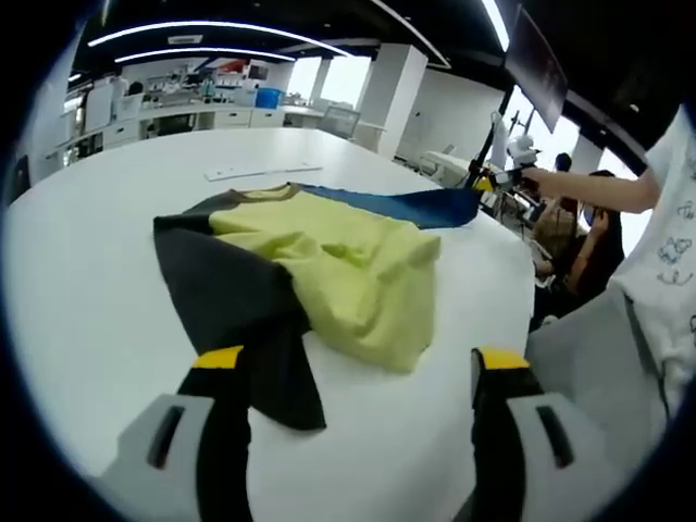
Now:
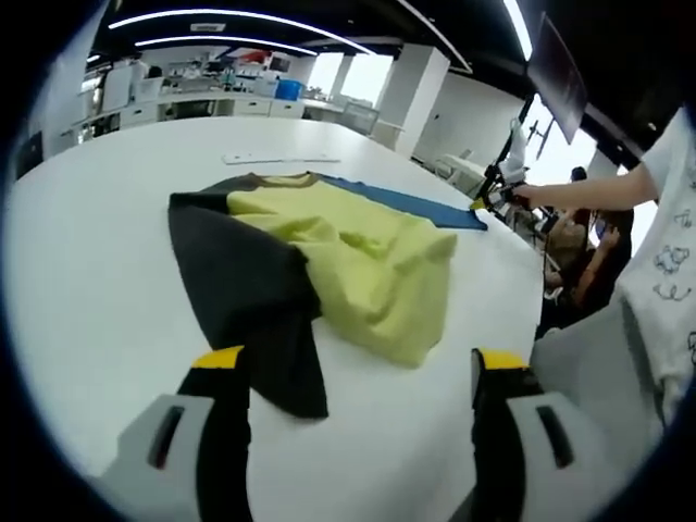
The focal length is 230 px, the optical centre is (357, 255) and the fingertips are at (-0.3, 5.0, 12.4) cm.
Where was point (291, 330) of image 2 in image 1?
[282, 344]
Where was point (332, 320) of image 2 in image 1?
[321, 332]
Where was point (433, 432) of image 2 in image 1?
[431, 436]
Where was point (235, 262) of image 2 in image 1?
[222, 283]
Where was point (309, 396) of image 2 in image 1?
[305, 408]
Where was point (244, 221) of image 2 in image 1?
[227, 241]
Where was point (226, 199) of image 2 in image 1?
[208, 220]
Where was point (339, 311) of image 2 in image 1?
[327, 325]
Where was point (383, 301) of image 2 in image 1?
[369, 313]
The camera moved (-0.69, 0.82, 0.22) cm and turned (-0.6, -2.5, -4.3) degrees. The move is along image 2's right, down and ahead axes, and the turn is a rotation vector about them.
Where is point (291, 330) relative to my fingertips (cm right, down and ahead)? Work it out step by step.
Same point in image 1: (282, 344)
Lens distortion: small
Corrected for the turn = (282, 344) rotated by (0.6, 2.5, 4.3) degrees = (287, 335)
Shift in y = 335 - 330 = 5 px, too small to triangulate
Estimated depth ≈ 16.7 cm
Right of the camera ≈ -5.1 cm
Down from the camera ≈ 5.9 cm
Offset = (right, down, depth) - fingertips = (-5.1, 5.9, 16.7) - (-0.3, 5.0, 12.4) = (-4.8, 0.9, 4.3) cm
Between the fingers? no
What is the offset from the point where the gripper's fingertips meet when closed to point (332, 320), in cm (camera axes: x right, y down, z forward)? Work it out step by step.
Same point in image 1: (321, 332)
Lens distortion: small
Corrected for the turn = (321, 332) rotated by (0.6, 2.5, 4.3) degrees = (326, 326)
Shift in x = 326 - 332 = -6 px, too small to triangulate
Estimated depth ≈ 18.8 cm
Right of the camera ≈ -2.1 cm
Down from the camera ≈ 5.5 cm
Offset = (right, down, depth) - fingertips = (-2.1, 5.5, 18.8) - (-0.3, 5.0, 12.4) = (-1.8, 0.5, 6.4) cm
Between the fingers? no
